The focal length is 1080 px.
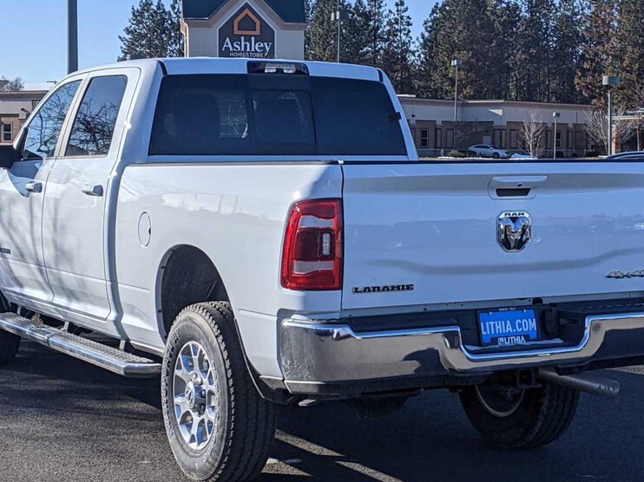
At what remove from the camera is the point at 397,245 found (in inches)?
191

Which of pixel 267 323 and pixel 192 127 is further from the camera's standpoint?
pixel 192 127

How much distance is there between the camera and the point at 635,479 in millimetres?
5724

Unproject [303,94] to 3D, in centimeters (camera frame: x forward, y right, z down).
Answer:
(721, -12, -98)

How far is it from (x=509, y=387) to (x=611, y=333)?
2.10ft

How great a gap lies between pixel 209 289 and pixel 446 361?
1.62 metres

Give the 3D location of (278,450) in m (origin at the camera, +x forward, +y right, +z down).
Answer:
(6.30, -0.26, 1.22)

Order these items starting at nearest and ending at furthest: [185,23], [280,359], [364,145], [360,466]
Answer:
[280,359] → [360,466] → [364,145] → [185,23]

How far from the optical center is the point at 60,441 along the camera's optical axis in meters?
6.34

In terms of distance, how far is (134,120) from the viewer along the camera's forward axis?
6.52 m

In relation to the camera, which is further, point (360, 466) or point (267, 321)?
point (360, 466)

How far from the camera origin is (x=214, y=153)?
22.2 feet

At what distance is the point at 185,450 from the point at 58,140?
2.75 meters

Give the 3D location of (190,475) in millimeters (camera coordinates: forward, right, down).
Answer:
(5530, -672, 1200)

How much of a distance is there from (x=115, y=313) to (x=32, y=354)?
2871mm

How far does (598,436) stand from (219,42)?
197ft

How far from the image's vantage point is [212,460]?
5.34 meters

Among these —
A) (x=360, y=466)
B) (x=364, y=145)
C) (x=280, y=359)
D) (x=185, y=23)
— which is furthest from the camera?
(x=185, y=23)

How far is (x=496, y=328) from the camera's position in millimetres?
5098

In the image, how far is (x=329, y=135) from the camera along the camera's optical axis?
7.23 meters

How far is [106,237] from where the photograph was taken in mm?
6315

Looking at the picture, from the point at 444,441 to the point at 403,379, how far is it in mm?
1787

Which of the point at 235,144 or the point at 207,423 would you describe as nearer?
the point at 207,423
